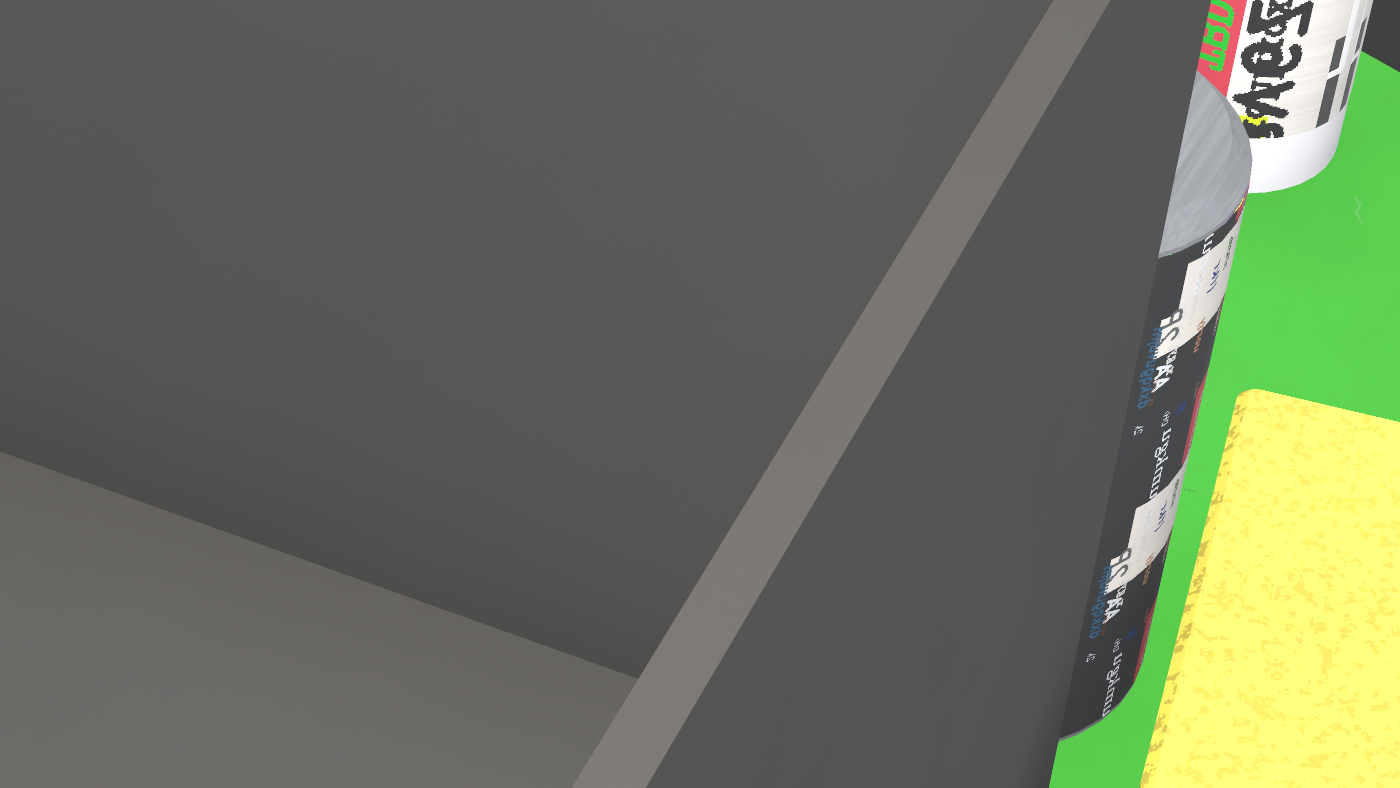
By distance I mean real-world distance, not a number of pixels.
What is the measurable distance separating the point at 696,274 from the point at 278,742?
4.70 inches

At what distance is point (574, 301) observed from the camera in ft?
1.975

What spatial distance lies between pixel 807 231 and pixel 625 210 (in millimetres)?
32

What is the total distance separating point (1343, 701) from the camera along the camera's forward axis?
0.610 m

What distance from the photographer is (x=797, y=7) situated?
547 mm

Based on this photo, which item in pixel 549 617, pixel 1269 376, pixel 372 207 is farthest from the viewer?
pixel 1269 376

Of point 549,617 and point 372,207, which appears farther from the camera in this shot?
point 549,617

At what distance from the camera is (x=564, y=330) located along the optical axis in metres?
0.607

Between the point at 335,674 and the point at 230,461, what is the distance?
45 millimetres

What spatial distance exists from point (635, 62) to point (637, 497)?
9.2 centimetres

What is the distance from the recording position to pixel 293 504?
66.1 centimetres

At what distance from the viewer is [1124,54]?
0.468m

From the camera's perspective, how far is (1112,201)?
497mm

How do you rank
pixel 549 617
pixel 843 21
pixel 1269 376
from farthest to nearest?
pixel 1269 376, pixel 549 617, pixel 843 21

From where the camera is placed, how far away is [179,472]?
0.668m

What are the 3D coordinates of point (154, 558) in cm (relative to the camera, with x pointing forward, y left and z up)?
(66.7, 10.1, -3.0)

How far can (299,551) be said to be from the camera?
2.193 ft

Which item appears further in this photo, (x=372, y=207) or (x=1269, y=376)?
(x=1269, y=376)

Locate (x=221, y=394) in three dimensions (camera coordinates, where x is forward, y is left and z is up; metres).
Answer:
(0.651, 0.086, 0.000)

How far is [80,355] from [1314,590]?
22.7 cm

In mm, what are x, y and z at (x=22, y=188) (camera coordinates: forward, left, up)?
(638, 120, 36)

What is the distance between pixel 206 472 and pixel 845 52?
0.577 ft

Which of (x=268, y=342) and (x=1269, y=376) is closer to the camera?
(x=268, y=342)
